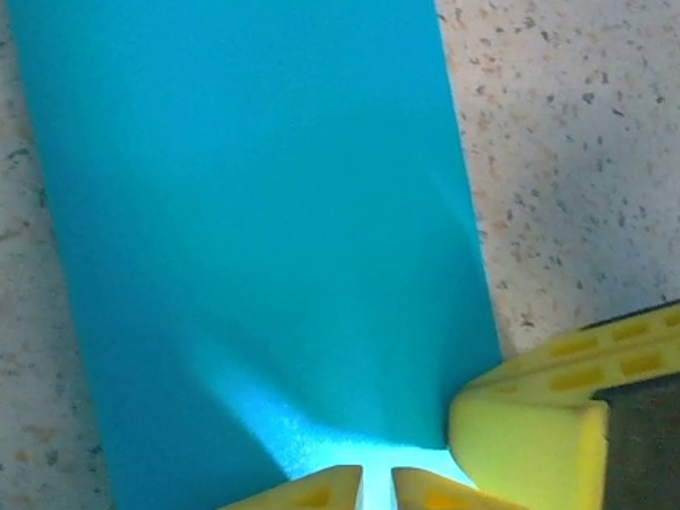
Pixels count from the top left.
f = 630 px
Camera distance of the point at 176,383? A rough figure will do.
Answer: Approximately 0.11 m.
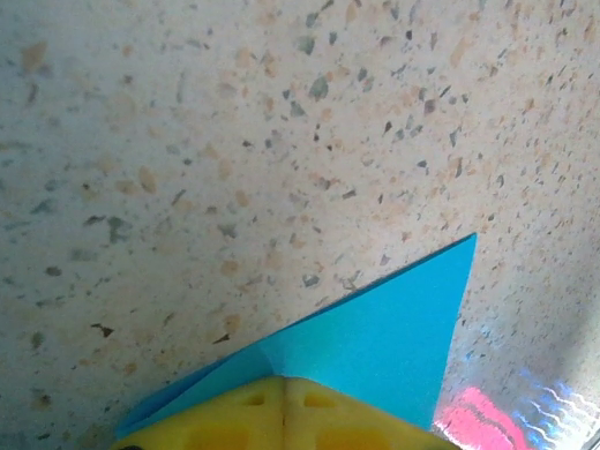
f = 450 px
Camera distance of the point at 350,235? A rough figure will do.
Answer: Approximately 0.09 m.
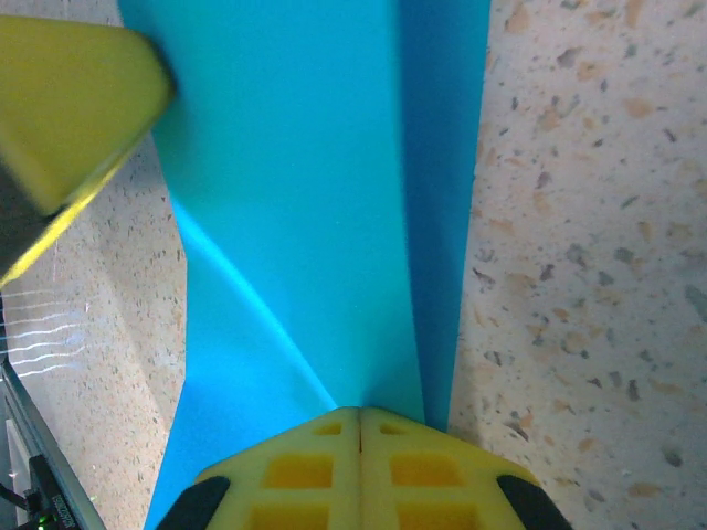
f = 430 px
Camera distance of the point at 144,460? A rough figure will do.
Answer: Approximately 0.20 m.
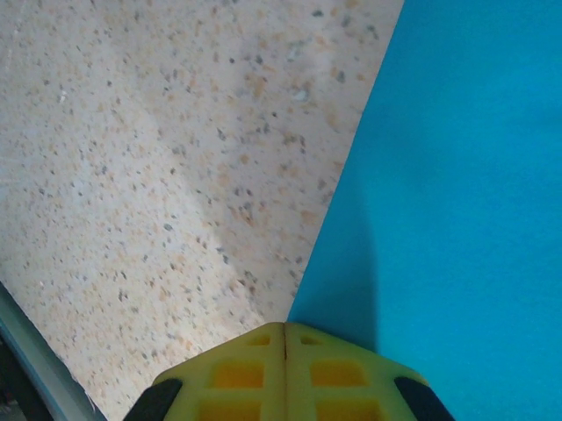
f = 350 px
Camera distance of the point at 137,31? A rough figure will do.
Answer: Approximately 0.12 m.
